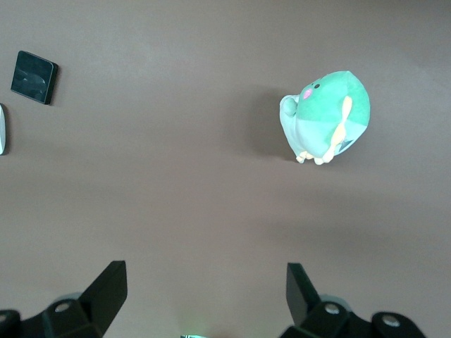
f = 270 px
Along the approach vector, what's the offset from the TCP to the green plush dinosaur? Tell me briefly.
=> Around 22.5 centimeters forward.
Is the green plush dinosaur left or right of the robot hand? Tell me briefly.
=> Going by the photo, right.
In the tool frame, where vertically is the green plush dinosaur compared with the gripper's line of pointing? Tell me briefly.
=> A correction of 10.8 centimeters up.
